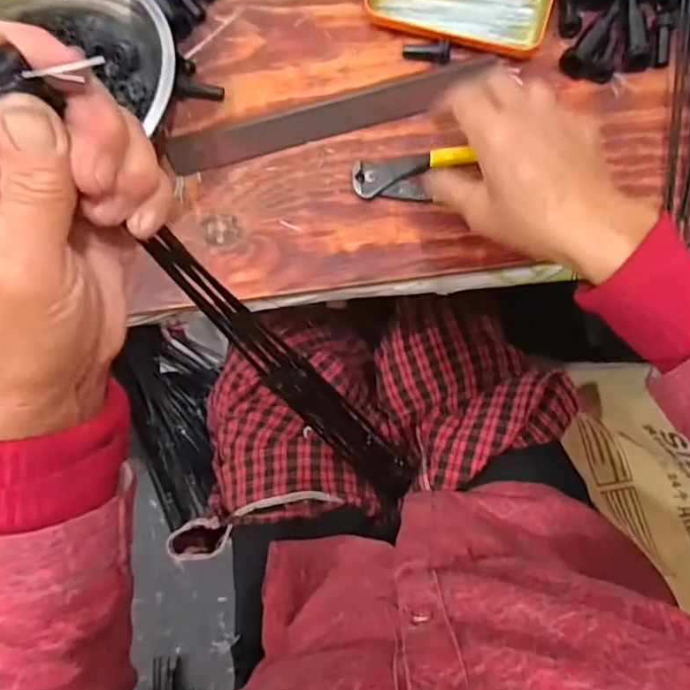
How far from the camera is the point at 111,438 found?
26.8cm

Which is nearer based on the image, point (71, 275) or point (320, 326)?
point (71, 275)

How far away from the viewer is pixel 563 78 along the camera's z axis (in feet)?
1.474

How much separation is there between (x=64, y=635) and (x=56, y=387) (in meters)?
0.134

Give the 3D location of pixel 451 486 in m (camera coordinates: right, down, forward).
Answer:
(0.105, 0.137, 0.550)

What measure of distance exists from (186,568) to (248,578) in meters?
0.688

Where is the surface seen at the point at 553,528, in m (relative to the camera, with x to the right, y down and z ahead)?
(0.187, 0.163, 0.500)

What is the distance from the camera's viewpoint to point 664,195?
1.400ft

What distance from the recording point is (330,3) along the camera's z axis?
48.0 centimetres

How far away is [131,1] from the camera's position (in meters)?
0.439

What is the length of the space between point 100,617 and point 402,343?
16.79 inches

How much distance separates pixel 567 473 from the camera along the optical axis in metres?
0.611

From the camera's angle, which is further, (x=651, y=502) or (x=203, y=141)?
(x=651, y=502)

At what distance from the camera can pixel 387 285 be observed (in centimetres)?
46.0

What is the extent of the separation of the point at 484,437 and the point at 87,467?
0.386m

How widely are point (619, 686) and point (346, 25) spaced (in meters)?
0.489

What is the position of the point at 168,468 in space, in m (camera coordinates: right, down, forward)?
(-0.349, 0.246, 1.170)

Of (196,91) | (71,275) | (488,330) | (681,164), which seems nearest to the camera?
(71,275)

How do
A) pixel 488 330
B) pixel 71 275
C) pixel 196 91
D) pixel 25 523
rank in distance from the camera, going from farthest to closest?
pixel 488 330, pixel 196 91, pixel 25 523, pixel 71 275

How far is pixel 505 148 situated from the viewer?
1.018 feet

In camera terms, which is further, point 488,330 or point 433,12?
point 488,330

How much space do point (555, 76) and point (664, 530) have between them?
702mm

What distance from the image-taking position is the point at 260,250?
0.451m
